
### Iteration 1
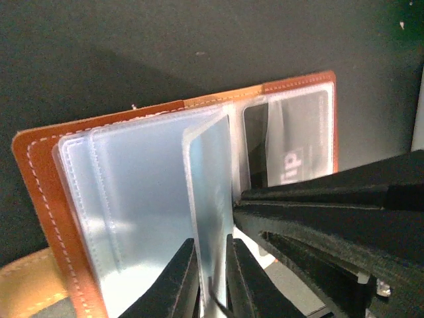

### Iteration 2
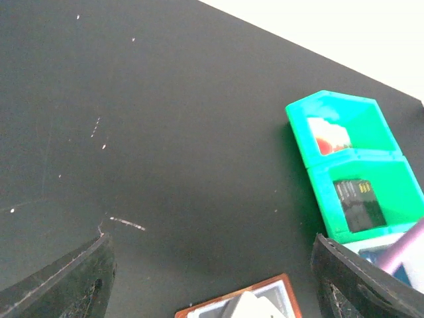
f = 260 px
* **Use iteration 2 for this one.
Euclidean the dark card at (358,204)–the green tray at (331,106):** 18.2 cm
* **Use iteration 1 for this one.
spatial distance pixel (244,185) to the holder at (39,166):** 8.4 cm
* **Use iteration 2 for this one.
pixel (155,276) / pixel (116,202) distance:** 9.5 cm
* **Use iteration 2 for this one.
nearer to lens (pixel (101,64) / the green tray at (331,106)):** pixel (101,64)
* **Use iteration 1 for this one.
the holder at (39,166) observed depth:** 8.2 cm
